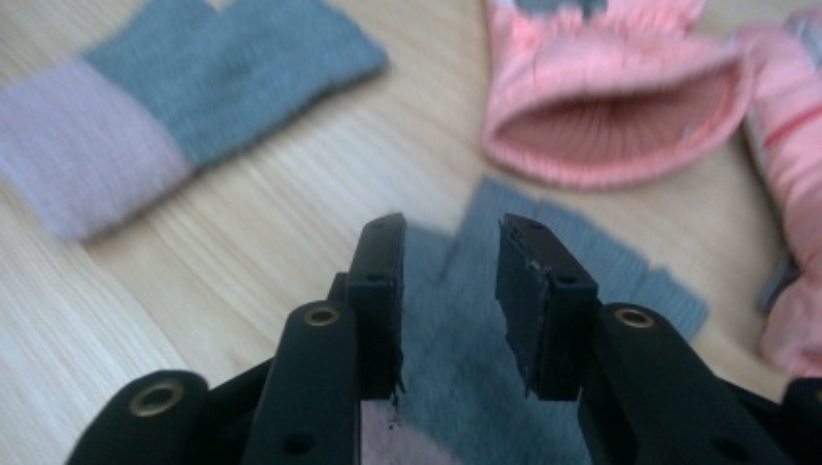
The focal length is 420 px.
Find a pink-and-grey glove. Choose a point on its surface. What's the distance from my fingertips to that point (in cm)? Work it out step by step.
Where the fingertips would meet: pixel (443, 256), depth ≈ 11.2 cm
Pink-and-grey glove: pixel (572, 61), depth ≈ 14.6 cm
Forward = object depth - fingertip depth = 14.6 - 11.2 = 3.4 cm
Right of the fingertips ≈ 4.8 cm
Down from the fingertips ≈ -6.6 cm
Distance = √(forward² + right² + down²) = √(3.4² + 4.8² + (-6.6)²) = 8.8 cm
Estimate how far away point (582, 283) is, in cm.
7.3
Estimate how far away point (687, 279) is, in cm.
16.3
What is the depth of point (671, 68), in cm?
13.8
